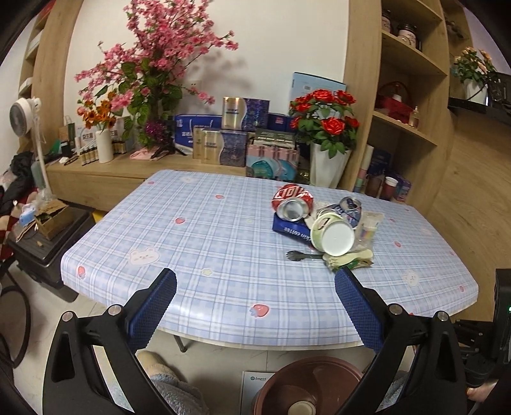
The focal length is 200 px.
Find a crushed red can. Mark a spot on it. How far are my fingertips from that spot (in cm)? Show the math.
Where the fingertips would meet: pixel (253, 263), depth ≈ 13.1 cm
Crushed red can: pixel (290, 191), depth ≈ 46.9 cm
Forward = object depth - fingertip depth = 46.9 - 13.1 = 33.8 cm
Right of the fingertips ≈ 8.7 cm
Down from the fingertips ≈ -8.6 cm
Distance = √(forward² + right² + down²) = √(33.8² + 8.7² + (-8.6)²) = 35.9 cm
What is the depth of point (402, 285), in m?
0.335
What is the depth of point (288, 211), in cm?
42.0
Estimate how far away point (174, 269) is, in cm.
33.1
